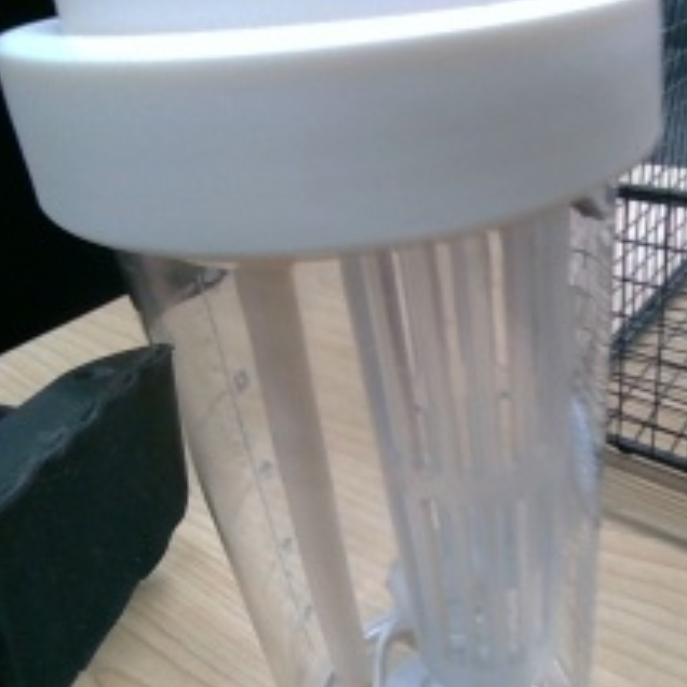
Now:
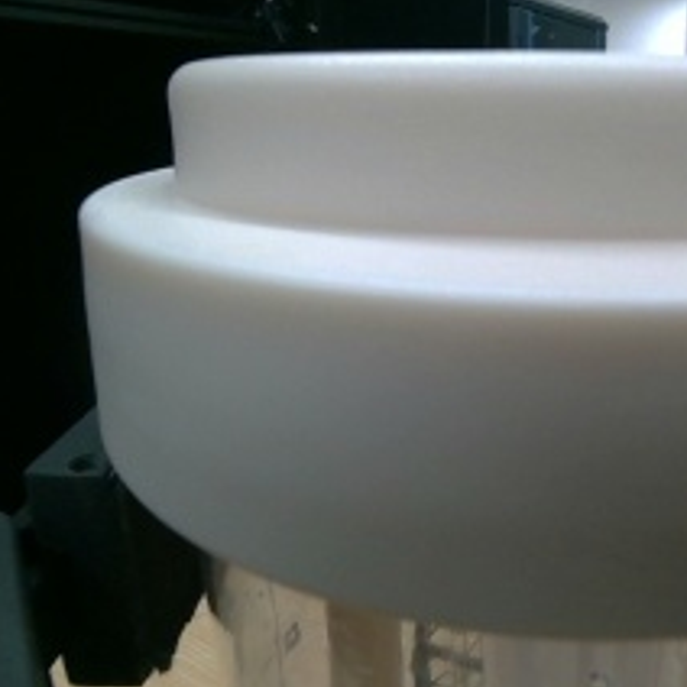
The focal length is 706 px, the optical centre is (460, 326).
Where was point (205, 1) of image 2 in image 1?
out of view
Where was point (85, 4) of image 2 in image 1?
out of view
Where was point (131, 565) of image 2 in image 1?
on the gripper
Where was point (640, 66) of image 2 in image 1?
out of view
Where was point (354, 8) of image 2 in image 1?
out of view
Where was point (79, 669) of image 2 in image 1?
on the gripper
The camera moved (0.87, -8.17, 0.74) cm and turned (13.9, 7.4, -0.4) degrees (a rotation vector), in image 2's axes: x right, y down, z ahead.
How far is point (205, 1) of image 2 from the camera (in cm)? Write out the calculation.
Match in image 1: out of view, so can't triangulate
Depth ≈ 124.0 cm
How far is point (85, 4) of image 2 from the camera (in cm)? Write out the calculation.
Match in image 1: out of view, so can't triangulate
Depth ≈ 102.2 cm
